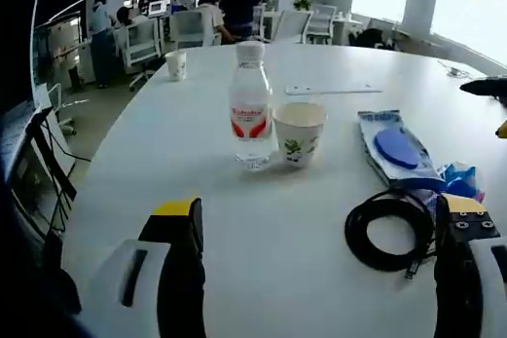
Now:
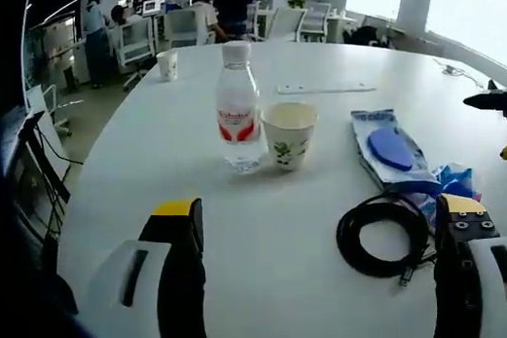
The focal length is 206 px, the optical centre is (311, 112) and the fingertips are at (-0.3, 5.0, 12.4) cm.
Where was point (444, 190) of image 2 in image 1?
[447, 188]
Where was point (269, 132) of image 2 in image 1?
[279, 131]
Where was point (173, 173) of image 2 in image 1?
[182, 171]
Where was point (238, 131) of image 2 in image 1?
[251, 128]
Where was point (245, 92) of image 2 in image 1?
[258, 90]
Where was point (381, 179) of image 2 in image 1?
[387, 176]
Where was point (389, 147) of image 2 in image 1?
[395, 146]
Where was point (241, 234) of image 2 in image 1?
[250, 229]
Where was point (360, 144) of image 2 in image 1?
[367, 143]
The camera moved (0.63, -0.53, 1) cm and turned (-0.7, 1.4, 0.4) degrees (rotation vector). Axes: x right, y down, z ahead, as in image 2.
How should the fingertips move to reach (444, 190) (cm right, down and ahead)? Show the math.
Match in image 1: (447, 188)
Lens distortion: too large to triangulate
Depth by eye ≈ 23.7 cm
Right of the camera ≈ 19.2 cm
Down from the camera ≈ 11.3 cm
From the fingertips = (right, down, depth) - fingertips = (19.2, 11.3, 23.7) - (-0.3, 5.0, 12.4) = (19.5, 6.3, 11.3) cm
Is that point where the fingertips would close? no
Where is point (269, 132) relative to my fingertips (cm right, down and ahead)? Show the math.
Match in image 1: (279, 131)
Lens distortion: small
Without the rotation = (279, 131) rotated by (0.7, -1.4, -0.4) degrees = (274, 129)
Disparity in x = 274 - 269 = 5 px, too small to triangulate
Depth by eye ≈ 26.0 cm
Right of the camera ≈ -5.4 cm
Down from the camera ≈ 2.7 cm
From the fingertips = (right, down, depth) - fingertips = (-5.4, 2.7, 26.0) - (-0.3, 5.0, 12.4) = (-5.1, -2.3, 13.6) cm
Is that point where the fingertips would close? no
